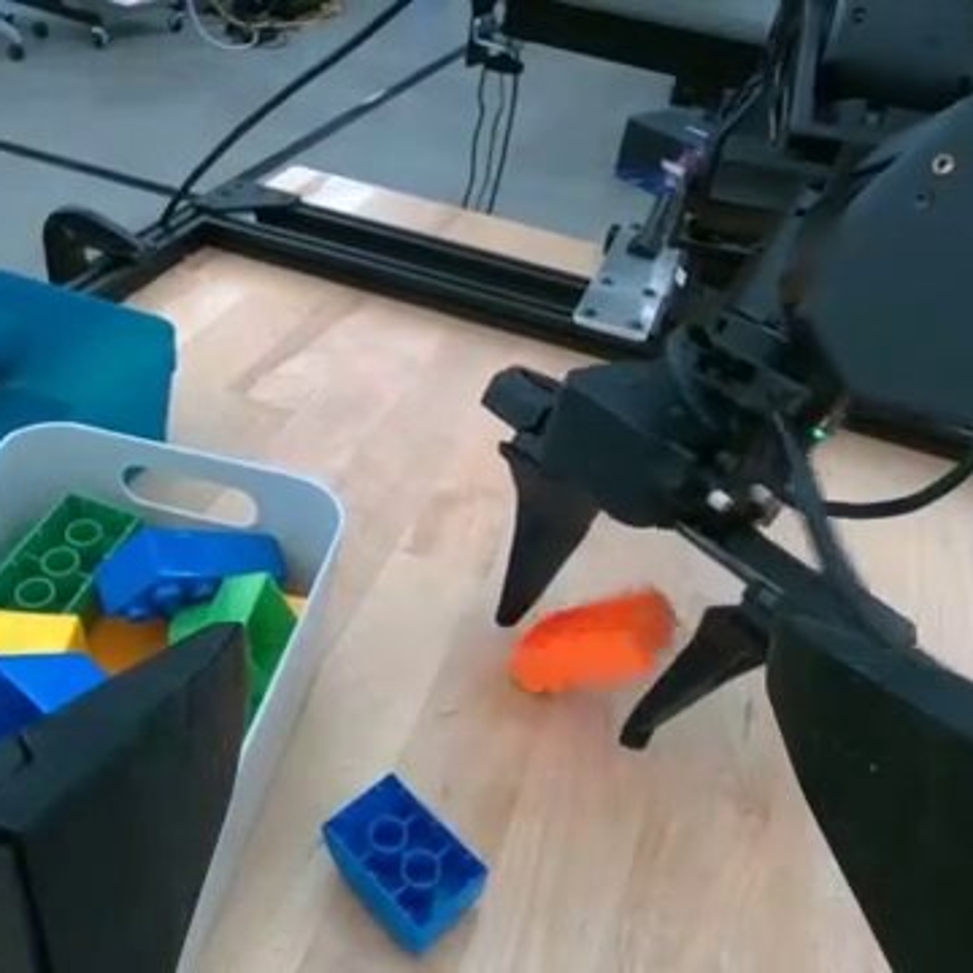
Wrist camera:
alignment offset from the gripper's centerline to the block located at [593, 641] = right 0.055 m; down 0.116 m
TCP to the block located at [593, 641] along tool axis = 0.206 m
